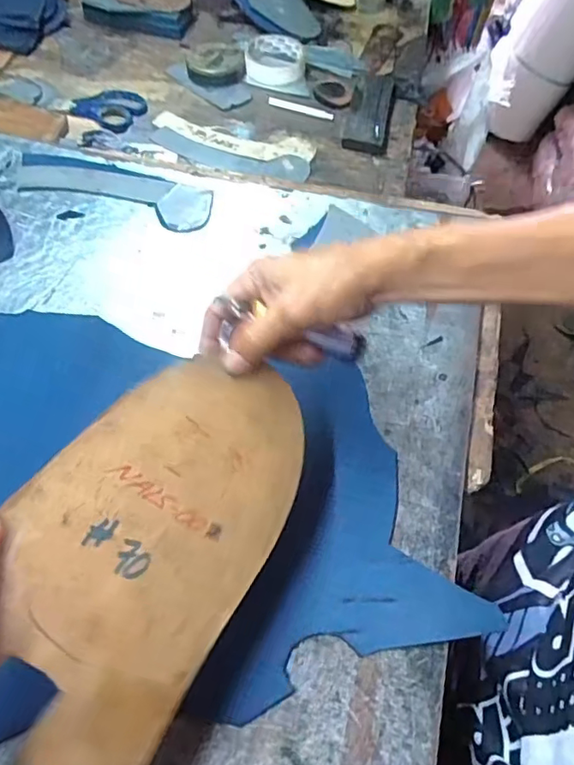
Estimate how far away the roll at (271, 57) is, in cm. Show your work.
Endpoints: (244, 61), (305, 61)
True size ≈ 8.5 cm
Size in pixels = 305 − 244 = 61 px
Focal length ≈ 550 px
Depth = focal length × true size ÷ size in pixels = 550 × 8.5 ÷ 61 = 76.6 cm
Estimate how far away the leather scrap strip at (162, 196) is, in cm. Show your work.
Endpoints: (19, 168), (209, 216)
True size ≈ 21.8 cm
Size in pixels = √((209 − 19)² + (216 − 168)²) = 196 px
Depth = focal length × true size ÷ size in pixels = 550 × 21.8 ÷ 196 = 61.2 cm
